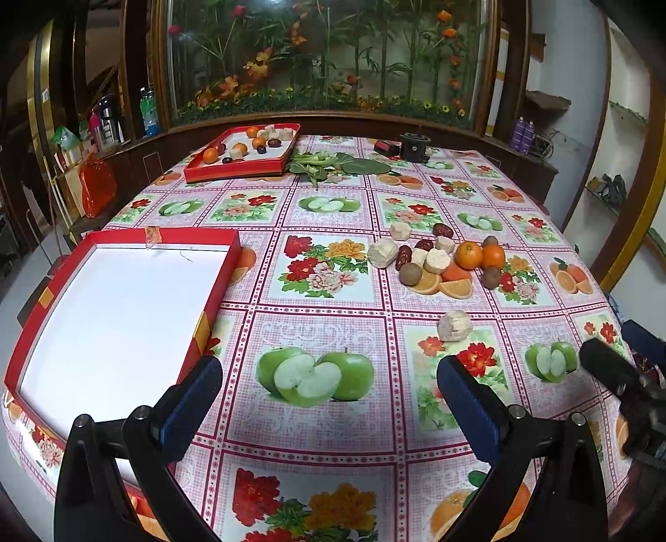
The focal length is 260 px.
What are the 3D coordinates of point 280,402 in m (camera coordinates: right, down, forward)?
(-0.030, 0.073, 0.142)

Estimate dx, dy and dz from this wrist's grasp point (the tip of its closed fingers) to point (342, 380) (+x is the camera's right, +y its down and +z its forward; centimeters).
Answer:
(0.8, 2.7, 2.5)

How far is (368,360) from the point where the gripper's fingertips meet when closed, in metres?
0.047

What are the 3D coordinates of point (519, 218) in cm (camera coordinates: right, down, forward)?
(29.8, -10.1, 31.5)

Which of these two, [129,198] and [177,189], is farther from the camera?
[129,198]

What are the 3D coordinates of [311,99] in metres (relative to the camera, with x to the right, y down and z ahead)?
(-0.080, -0.815, 0.938)

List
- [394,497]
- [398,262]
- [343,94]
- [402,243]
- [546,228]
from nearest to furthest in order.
[394,497] → [398,262] → [402,243] → [546,228] → [343,94]

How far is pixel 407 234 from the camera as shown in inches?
10.08

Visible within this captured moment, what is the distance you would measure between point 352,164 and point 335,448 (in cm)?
40.3

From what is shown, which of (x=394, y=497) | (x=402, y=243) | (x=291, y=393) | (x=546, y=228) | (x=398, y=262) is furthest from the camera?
(x=546, y=228)

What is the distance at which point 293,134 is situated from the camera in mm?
489

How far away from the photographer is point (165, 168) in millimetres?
1013

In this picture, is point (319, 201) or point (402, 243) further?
point (319, 201)

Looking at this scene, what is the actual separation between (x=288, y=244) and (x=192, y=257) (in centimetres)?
9.7

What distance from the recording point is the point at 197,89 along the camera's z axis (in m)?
0.838

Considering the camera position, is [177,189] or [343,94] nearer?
[177,189]

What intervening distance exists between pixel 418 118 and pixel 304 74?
21.96 inches

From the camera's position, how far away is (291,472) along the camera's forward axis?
4.38 inches

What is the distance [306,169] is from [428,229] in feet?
0.616

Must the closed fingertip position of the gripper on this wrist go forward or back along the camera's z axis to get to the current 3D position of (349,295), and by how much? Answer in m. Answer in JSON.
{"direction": "forward", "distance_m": 0.075}

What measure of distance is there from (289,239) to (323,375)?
148mm

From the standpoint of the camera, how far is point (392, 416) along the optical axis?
0.137 meters

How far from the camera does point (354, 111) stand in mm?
959

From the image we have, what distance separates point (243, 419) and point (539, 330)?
0.842ft

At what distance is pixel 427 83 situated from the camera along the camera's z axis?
0.880m

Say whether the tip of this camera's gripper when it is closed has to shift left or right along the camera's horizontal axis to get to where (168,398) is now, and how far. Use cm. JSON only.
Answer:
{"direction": "left", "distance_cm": 5.5}

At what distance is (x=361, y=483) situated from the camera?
108 mm
